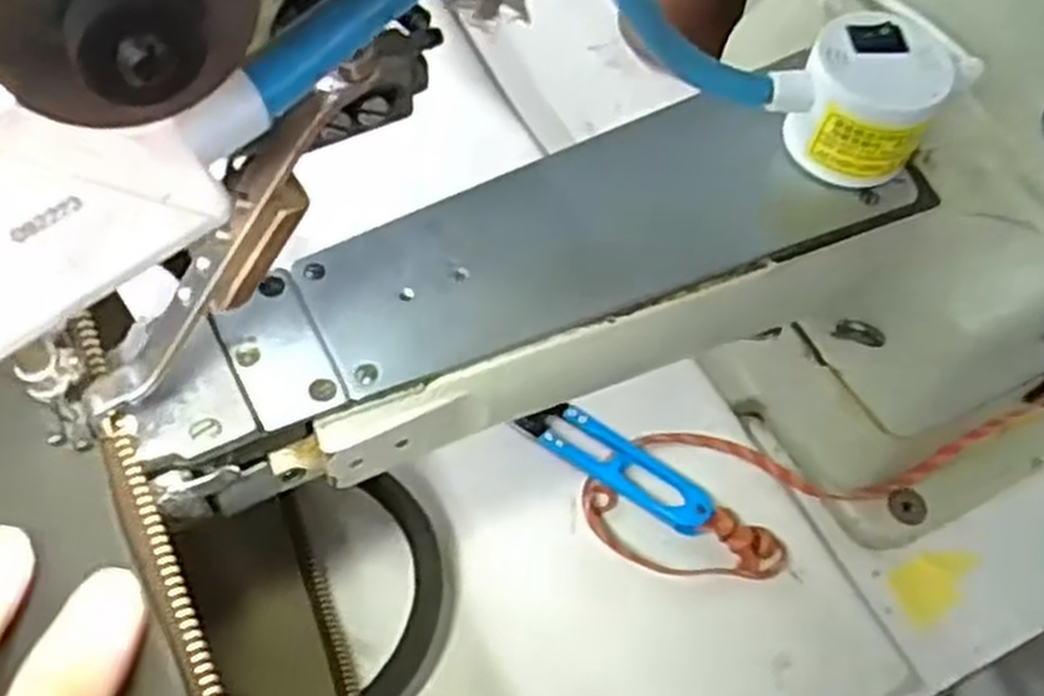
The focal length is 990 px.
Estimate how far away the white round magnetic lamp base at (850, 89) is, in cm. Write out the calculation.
Endpoints: (913, 20), (807, 173)
True size ≈ 5.0 cm
Size in the image = sqrt((913 - 807)^2 + (173 - 20)^2) = 186 px
Depth = focal length * true size / size in the image = 990 * 5.0 / 186 = 26.6 cm
